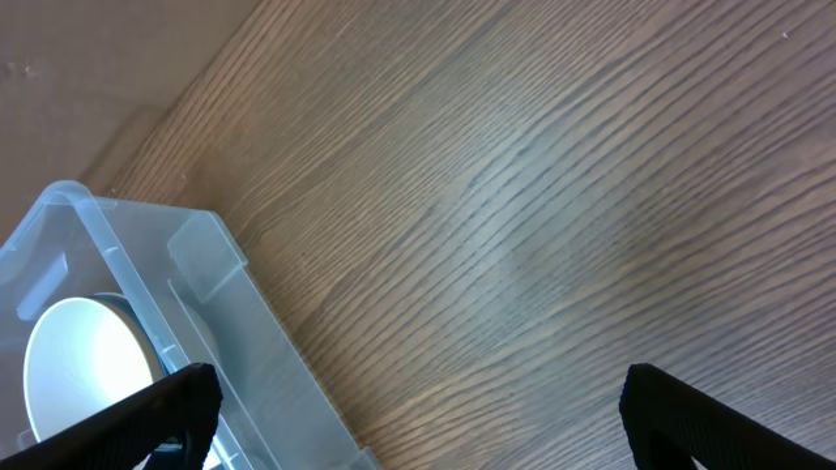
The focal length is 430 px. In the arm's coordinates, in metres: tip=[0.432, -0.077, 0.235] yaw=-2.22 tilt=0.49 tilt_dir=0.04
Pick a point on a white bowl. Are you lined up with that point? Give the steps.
White bowl: pixel (92, 364)
Where the gripper would land: (518, 264)
Gap right in the image ≈ -0.373 m
Gap up in the image ≈ -0.105 m
Image right, in the arm's axes = (cos(yaw), sin(yaw)) = (cos(-2.22), sin(-2.22)) = (-0.605, -0.797)
Image up, in the arm's axes = (-sin(yaw), cos(yaw)) = (0.797, -0.605)
Move = gap right * image right + gap up * image up = -0.373 * (-0.605, -0.797) + (-0.105) * (0.797, -0.605) = (0.142, 0.361) m
Goal = tip + move = (0.432, -0.077) + (0.142, 0.361) = (0.574, 0.284) m
Distance to move = sqrt(0.142^2 + 0.361^2) = 0.388 m
Lined up (within 0.02 m)? 0.388 >= 0.02, so no
